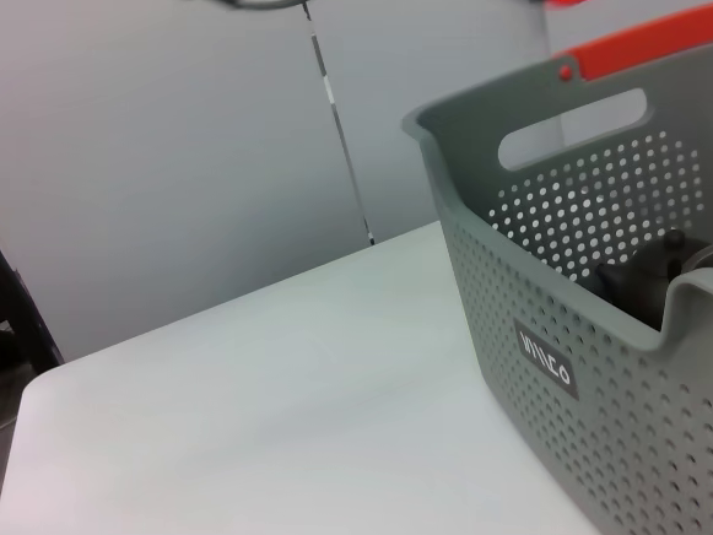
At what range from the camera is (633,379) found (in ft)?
0.91

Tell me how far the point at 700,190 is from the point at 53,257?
27.02 inches

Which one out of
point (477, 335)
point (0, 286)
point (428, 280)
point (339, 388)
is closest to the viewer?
point (477, 335)

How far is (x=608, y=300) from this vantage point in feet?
1.73

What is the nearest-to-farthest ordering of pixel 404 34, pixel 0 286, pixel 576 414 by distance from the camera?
pixel 576 414 < pixel 404 34 < pixel 0 286

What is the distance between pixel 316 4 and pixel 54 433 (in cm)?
49.6

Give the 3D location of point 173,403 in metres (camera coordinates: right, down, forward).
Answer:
(-0.152, 0.113, 0.617)

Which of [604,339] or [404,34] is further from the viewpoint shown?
[404,34]

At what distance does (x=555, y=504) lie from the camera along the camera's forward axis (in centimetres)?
41.0

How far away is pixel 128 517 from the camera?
1.646ft

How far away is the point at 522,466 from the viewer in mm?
442

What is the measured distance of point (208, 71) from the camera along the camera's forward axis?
80.4cm

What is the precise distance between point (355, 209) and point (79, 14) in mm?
362

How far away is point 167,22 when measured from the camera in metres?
0.78

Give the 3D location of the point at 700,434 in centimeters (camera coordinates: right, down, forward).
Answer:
(11.6, 5.6, 25.4)

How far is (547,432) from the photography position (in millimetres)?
388

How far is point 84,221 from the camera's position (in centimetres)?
85.6

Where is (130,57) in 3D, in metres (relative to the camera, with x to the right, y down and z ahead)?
(-0.237, -0.221, 0.786)

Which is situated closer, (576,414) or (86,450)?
(576,414)

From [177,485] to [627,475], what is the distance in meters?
0.32

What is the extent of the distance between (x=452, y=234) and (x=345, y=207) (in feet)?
1.50

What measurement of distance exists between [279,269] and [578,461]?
1.948 feet
